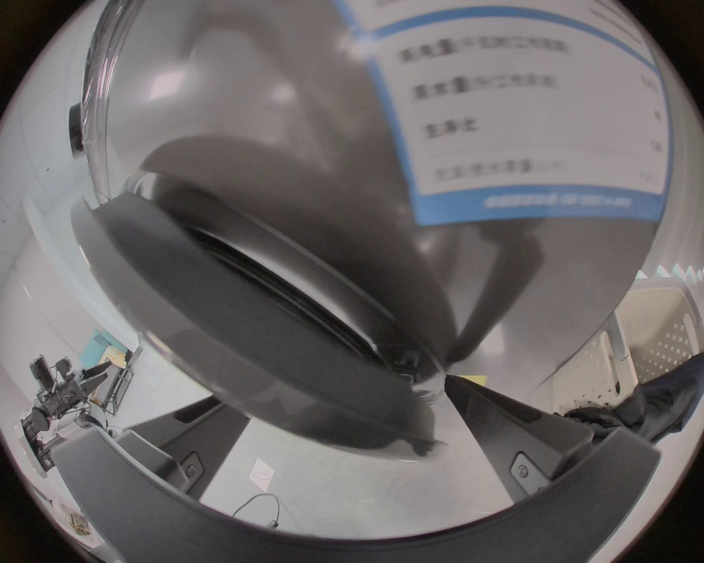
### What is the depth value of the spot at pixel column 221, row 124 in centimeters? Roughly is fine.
That's 4 centimetres.

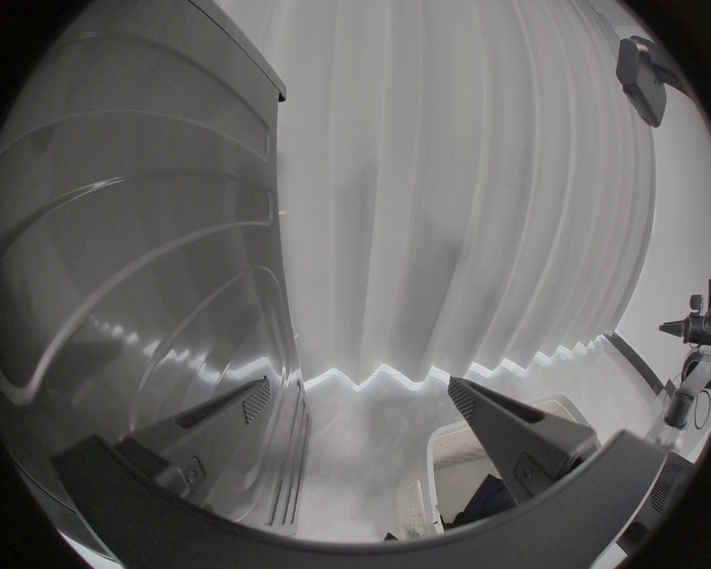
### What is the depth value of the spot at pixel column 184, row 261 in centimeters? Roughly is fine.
That's 10 centimetres.

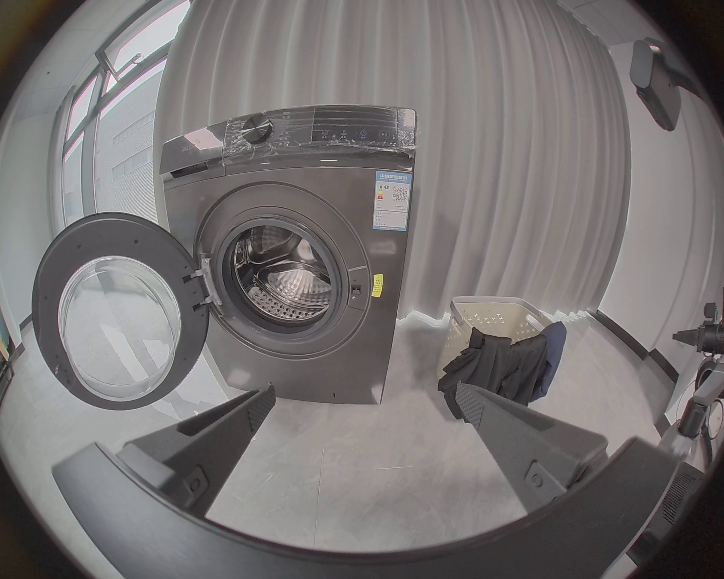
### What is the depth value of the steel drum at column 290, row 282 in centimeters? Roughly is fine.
That's 73 centimetres.

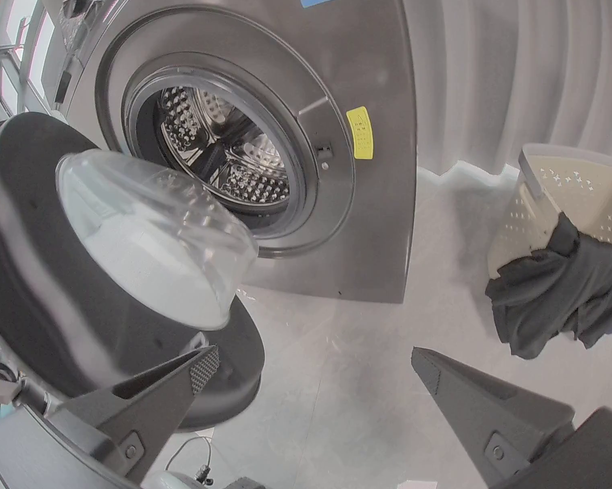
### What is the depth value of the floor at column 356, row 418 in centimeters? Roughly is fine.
That's 40 centimetres.

